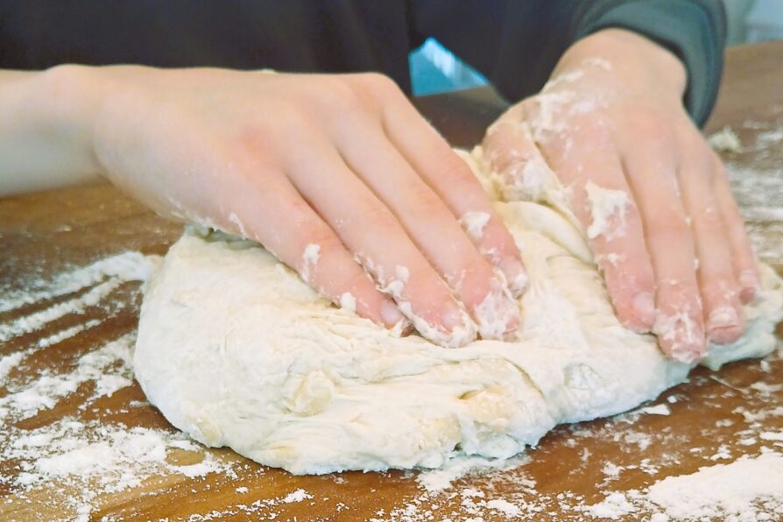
<question>Next: the spot at pixel x=74, y=30 or the dough at x=389, y=380, which is closer to the camera?</question>
<answer>dough at x=389, y=380</answer>
<question>How far into the scene is the spot at pixel x=453, y=190, counting from the camera, in inches? Leave out the unit.</question>
<answer>21.4</answer>
<question>Checking: how far is the spot at pixel x=217, y=116 from my camera right now, in inches? Leave out the unit.</question>
<answer>21.2</answer>
<question>The spot at pixel x=624, y=454 is how far from the camera, in inches? Leave out the unit.</question>
<answer>20.2</answer>
<question>what is distance between the dough at x=389, y=380 and the spot at pixel x=453, y=190
Answer in inches. Leave out the unit.</question>
<answer>3.6</answer>
